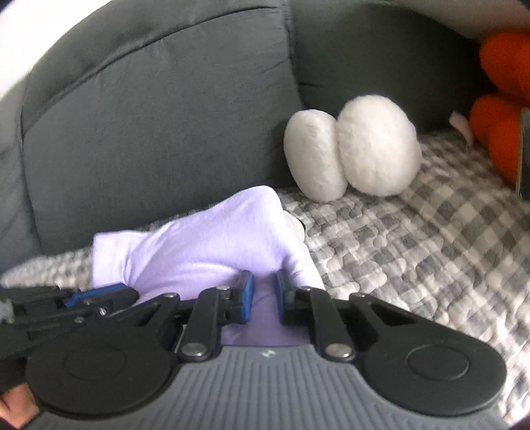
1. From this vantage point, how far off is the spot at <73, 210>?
From the viewpoint of this photo, the spot at <73, 210> is 32.2 centimeters away.
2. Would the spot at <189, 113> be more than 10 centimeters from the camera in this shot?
yes
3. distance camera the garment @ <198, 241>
The camera depth at the garment @ <198, 241> is 17.2 centimeters.
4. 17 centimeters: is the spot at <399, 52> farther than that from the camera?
yes
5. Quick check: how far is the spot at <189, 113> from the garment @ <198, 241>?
A string stretched from the spot at <189, 113> to the garment @ <198, 241> would measure 20.2 centimeters.
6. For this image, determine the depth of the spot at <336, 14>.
The spot at <336, 14> is at a depth of 29.4 centimeters.
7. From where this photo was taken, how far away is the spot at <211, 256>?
From the viewpoint of this photo, the spot at <211, 256> is 16.5 centimeters away.
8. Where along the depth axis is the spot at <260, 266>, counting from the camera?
The camera depth at the spot at <260, 266> is 15.3 centimeters.
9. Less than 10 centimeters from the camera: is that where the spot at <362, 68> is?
no
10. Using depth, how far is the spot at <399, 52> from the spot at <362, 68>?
The direct distance between the spot at <399, 52> and the spot at <362, 68> works out to 8.4 centimeters.
